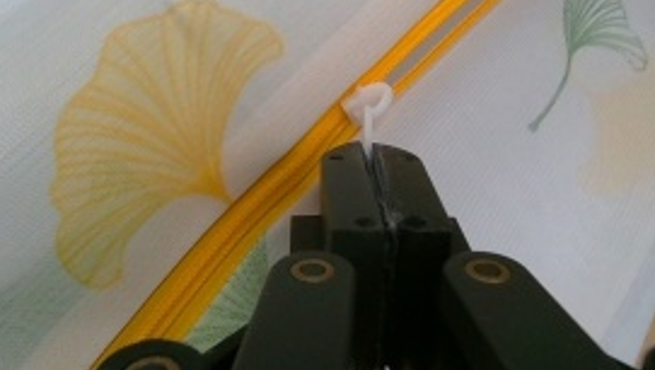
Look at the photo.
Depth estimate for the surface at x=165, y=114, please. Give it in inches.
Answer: 4.1 inches
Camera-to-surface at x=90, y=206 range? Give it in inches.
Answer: 3.8 inches
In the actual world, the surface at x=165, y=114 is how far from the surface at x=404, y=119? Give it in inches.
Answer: 2.4 inches
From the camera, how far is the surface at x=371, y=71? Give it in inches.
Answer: 5.4 inches
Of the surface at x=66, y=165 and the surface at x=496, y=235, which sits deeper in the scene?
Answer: the surface at x=496, y=235
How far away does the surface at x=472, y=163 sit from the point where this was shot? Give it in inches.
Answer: 5.8 inches
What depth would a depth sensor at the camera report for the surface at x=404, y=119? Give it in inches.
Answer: 5.4 inches
